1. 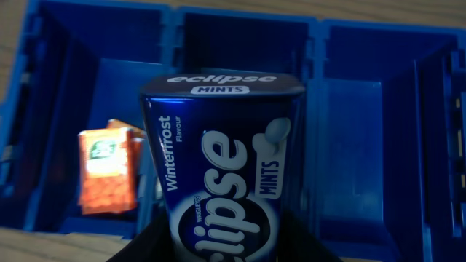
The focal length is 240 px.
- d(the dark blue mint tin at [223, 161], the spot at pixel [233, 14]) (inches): 5.4
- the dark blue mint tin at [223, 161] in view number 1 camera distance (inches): 2.3
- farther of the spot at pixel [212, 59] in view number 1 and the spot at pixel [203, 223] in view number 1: spot at pixel [212, 59] in view number 1
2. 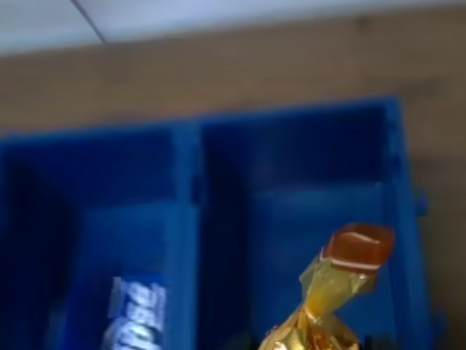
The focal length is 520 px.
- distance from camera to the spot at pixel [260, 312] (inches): 11.1
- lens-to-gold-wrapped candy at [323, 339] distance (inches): 3.3
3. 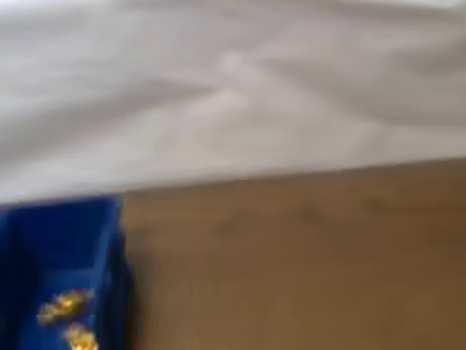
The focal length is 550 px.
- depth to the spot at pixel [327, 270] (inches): 20.4
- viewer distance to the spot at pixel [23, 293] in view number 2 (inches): 10.6
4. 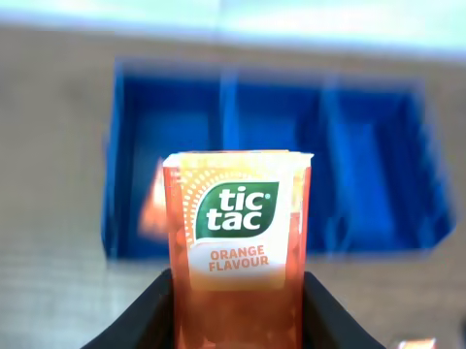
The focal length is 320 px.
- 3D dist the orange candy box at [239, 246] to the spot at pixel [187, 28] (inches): 15.1
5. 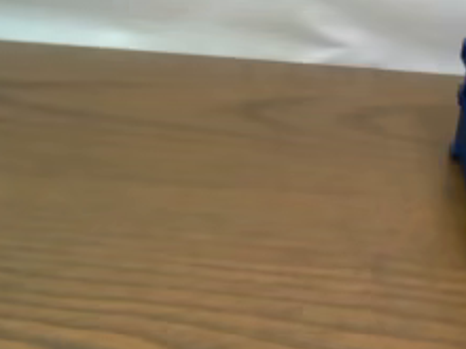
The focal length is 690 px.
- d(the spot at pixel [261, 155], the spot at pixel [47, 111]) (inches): 6.4
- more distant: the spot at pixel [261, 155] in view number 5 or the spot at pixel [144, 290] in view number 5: spot at pixel [261, 155] in view number 5
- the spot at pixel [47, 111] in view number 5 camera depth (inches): 20.8
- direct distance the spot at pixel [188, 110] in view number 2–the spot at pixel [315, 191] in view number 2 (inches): 4.3
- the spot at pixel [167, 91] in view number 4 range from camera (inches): 11.9
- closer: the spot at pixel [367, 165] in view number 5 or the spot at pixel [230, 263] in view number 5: spot at pixel [230, 263] in view number 5
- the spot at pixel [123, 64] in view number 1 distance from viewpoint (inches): 9.2
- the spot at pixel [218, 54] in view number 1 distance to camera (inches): 8.1
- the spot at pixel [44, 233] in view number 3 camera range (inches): 20.7
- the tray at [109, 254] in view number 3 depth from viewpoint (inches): 17.9
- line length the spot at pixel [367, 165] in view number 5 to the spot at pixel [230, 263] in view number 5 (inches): 5.5
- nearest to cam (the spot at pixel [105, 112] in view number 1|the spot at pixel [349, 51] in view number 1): spot at pixel [349, 51] in view number 1
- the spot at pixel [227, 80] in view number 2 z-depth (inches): 14.3
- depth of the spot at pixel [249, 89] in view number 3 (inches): 23.1
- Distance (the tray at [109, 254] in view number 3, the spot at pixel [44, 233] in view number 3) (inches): 3.9
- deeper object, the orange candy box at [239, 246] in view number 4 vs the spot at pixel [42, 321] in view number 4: spot at pixel [42, 321] in view number 4
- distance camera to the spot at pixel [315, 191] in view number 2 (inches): 11.9
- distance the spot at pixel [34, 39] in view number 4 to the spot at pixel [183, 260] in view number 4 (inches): 15.4
